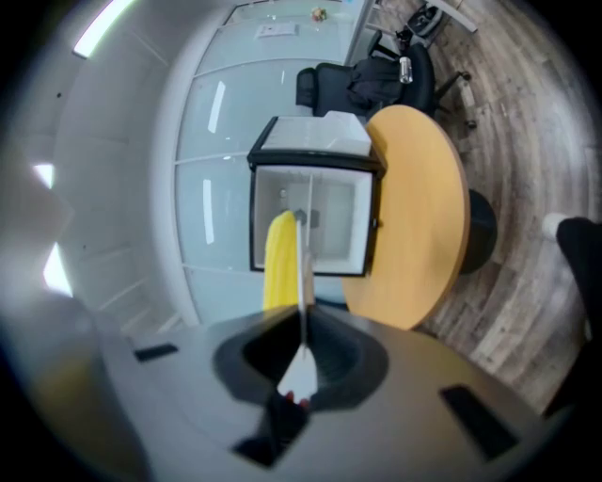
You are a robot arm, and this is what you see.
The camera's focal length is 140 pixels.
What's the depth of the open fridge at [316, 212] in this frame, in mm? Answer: 665 mm or so.
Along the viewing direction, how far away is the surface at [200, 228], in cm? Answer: 115.6 cm or so.
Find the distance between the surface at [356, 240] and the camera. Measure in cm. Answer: That's 55.3 cm.
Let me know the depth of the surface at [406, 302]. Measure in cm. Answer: Depth: 28.9 cm.
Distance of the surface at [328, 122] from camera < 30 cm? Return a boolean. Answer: false
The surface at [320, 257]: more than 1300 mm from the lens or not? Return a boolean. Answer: false
